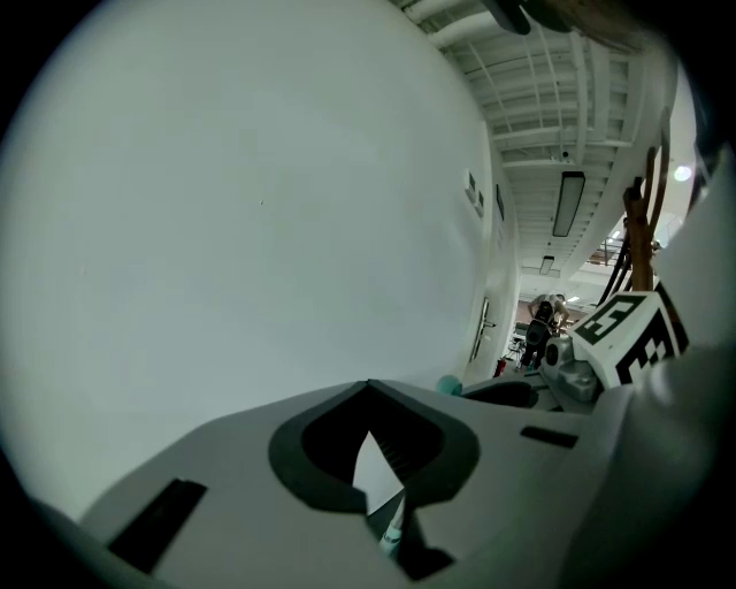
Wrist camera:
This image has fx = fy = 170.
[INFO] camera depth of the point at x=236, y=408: 0.136 metres
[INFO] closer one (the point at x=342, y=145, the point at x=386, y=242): the point at x=342, y=145
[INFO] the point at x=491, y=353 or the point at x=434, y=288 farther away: the point at x=491, y=353
